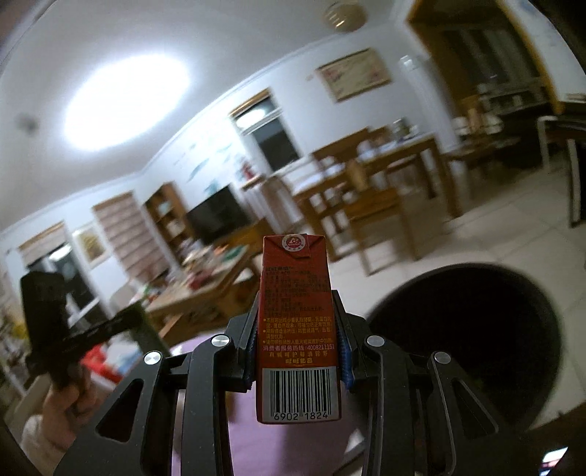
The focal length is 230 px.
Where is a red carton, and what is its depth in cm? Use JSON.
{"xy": [297, 387], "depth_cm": 7.9}
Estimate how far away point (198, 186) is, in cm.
419.3
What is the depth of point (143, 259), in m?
3.855
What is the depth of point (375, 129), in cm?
317.8
